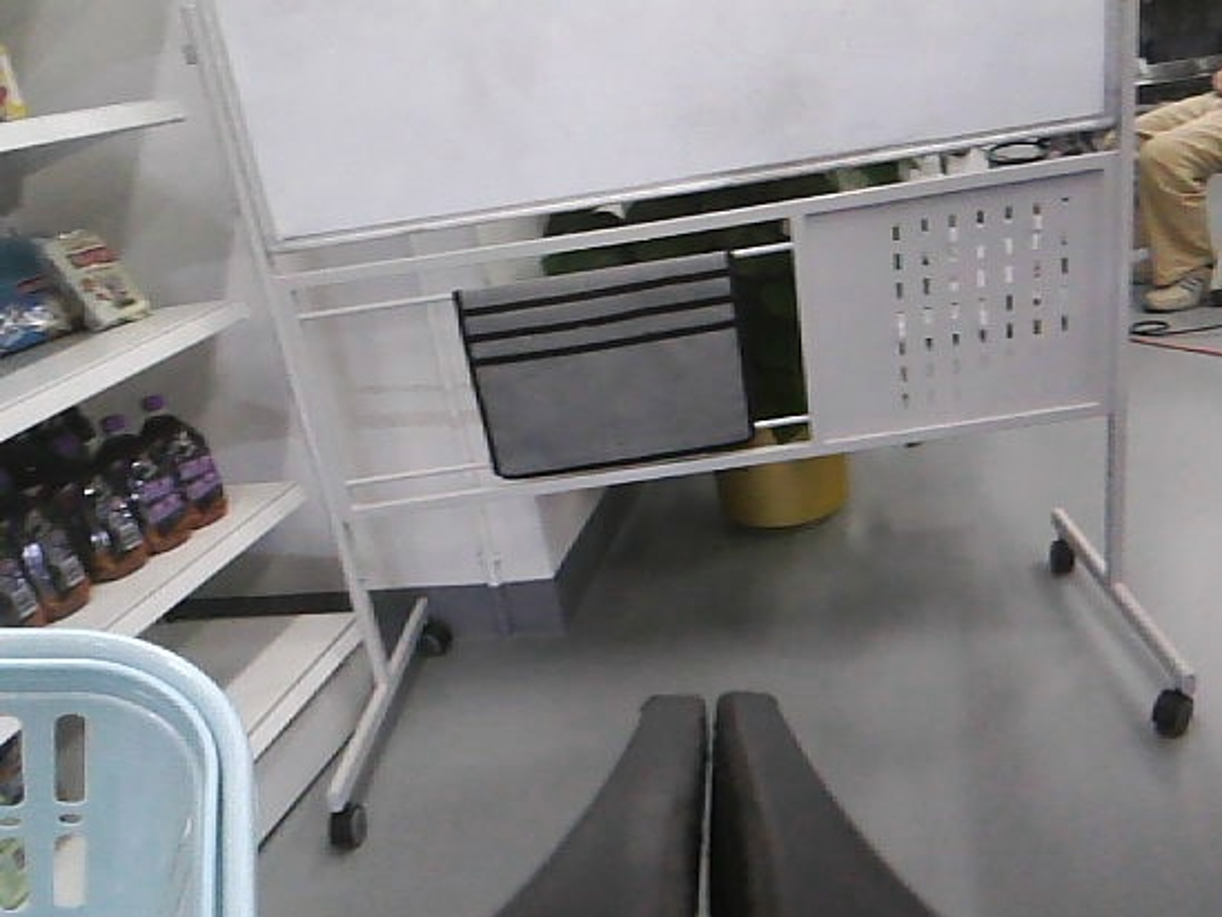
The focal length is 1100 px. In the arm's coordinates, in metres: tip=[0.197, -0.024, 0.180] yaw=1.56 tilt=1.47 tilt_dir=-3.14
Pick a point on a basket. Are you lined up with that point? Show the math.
Basket: pixel (125, 762)
Going straight down, the gripper lands at: (708, 775)
Offset right in the image ≈ -0.180 m
Offset up in the image ≈ 0.160 m
Image right, in the arm's axes = (cos(yaw), sin(yaw)) = (cos(1.56), sin(1.56)) = (0.011, 1.000)
Image up, in the arm's axes = (-sin(yaw), cos(yaw)) = (-1.000, 0.011)
Move = offset right × image right + offset up × image up = -0.180 × (0.011, 1.000) + 0.160 × (-1.000, 0.011) = (-0.162, -0.178) m
Goal = tip + move = (0.197, -0.024) + (-0.162, -0.178) = (0.035, -0.202) m
Distance to move = √((-0.162)² + (-0.178)²) = 0.241 m
Lined up (within 0.02 m)? 0.241 ≥ 0.02, so no
